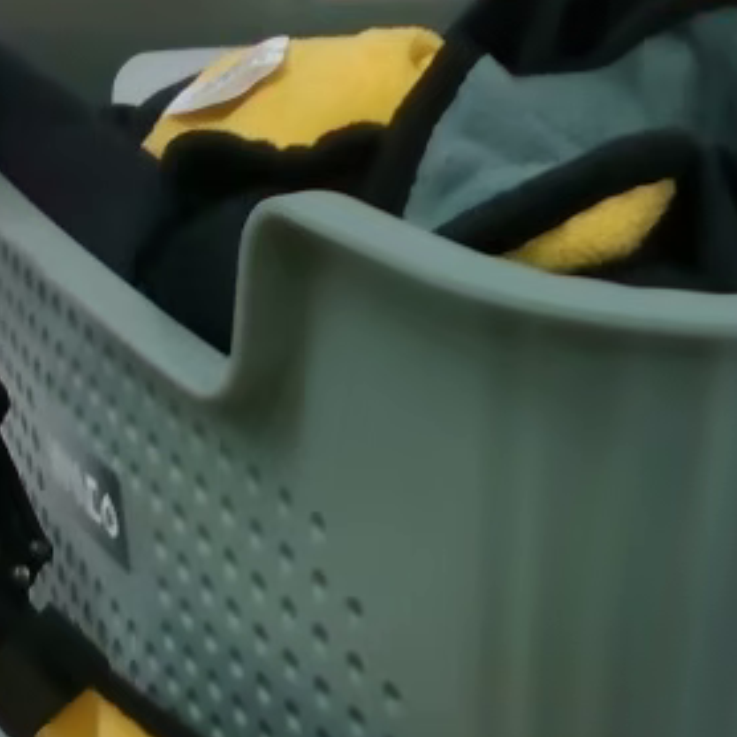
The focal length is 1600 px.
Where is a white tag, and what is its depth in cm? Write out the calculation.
Position in the image: (213, 91)
Endpoints: (168, 115), (286, 49)
Apparent span = √((286 − 168)² + (115 − 49)²) = 135 px
Physical span ≈ 3.4 cm
Depth = focal length × physical span / apparent span = 1600 × 3.4 / 135 = 40.3 cm
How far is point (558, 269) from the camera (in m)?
0.294
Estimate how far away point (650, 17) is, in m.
0.483
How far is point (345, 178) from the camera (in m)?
0.343
